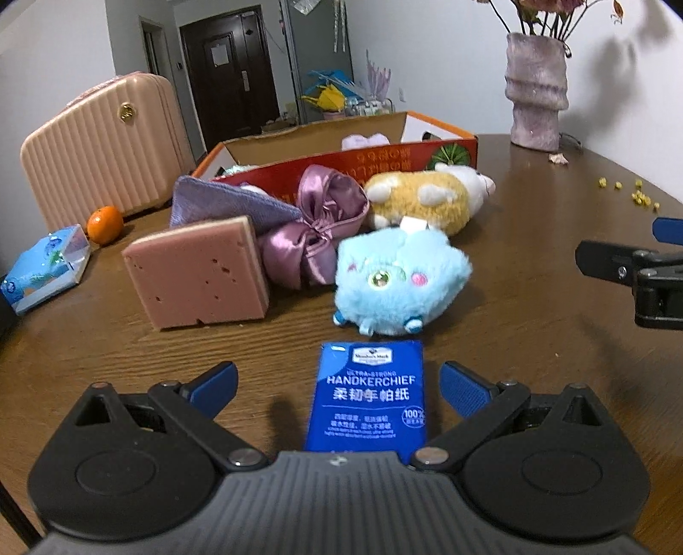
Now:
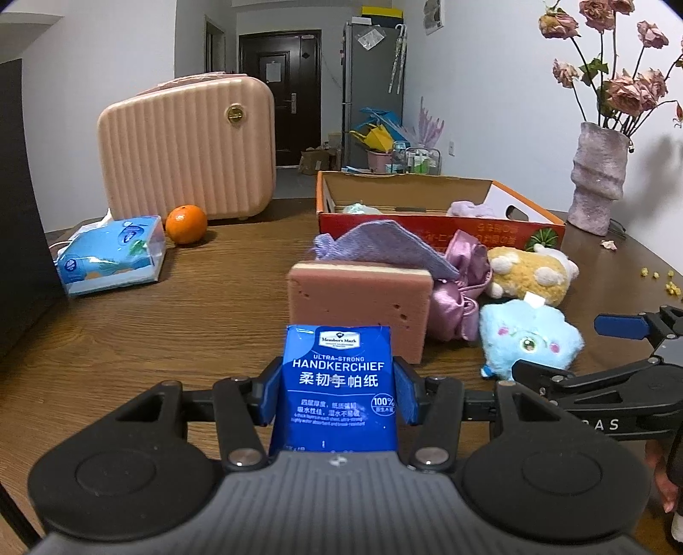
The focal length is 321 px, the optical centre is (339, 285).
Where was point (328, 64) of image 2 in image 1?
[272, 36]
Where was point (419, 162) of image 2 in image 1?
[371, 114]
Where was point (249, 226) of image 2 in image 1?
[164, 211]
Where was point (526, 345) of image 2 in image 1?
[376, 280]
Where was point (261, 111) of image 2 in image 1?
[150, 104]
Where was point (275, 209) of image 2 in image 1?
hidden
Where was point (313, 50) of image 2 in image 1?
[256, 26]
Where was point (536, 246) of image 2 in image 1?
[437, 166]
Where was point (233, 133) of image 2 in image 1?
[129, 131]
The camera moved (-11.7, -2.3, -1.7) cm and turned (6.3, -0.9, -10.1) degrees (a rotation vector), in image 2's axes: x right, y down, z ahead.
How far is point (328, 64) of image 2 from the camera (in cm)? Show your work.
Match in image 1: (272, 36)
Lens distortion: too large to triangulate
Estimated depth ≈ 376.2 cm
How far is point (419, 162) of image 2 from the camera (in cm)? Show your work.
Match in image 1: (371, 114)
Lens distortion: too large to triangulate
Estimated depth ≈ 183.9 cm
